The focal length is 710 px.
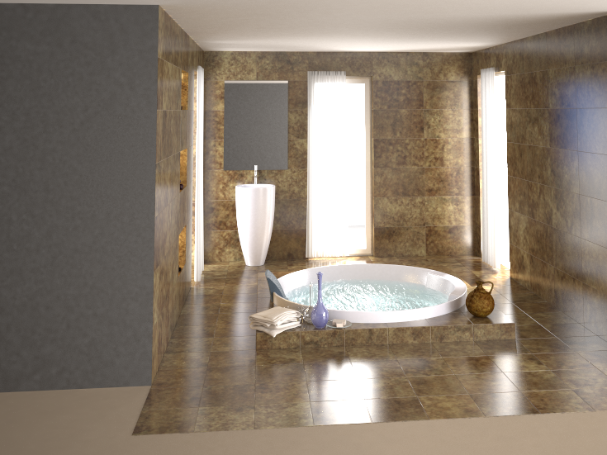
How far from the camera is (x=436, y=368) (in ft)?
17.3

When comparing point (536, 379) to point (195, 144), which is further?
point (195, 144)

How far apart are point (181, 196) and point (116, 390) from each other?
1.93m

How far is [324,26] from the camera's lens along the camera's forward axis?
5965 millimetres

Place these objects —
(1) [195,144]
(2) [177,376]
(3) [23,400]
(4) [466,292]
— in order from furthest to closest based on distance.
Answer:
(1) [195,144] > (4) [466,292] > (2) [177,376] > (3) [23,400]

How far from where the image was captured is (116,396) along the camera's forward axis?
4937 mm

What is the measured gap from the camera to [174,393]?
4961 millimetres

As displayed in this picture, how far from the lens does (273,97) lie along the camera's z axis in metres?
8.61

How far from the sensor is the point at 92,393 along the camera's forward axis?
500cm

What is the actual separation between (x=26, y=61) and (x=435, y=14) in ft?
9.55

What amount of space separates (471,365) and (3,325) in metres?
3.13

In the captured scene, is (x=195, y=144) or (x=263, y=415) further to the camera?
(x=195, y=144)

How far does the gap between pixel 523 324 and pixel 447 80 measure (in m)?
3.57

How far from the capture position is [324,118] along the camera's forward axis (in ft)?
28.4

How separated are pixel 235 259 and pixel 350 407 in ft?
14.5

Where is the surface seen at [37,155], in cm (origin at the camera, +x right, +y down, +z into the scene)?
(-175, -47, 482)

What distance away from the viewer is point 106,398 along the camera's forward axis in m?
4.92

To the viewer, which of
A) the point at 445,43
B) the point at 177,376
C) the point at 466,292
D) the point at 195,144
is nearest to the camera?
the point at 177,376

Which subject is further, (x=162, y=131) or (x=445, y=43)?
(x=445, y=43)

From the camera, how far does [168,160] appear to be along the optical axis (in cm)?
549

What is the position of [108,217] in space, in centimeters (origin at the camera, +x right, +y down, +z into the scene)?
(-128, -8, 491)

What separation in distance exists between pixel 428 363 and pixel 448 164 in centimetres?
398

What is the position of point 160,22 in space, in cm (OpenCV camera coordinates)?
(-100, -139, 481)
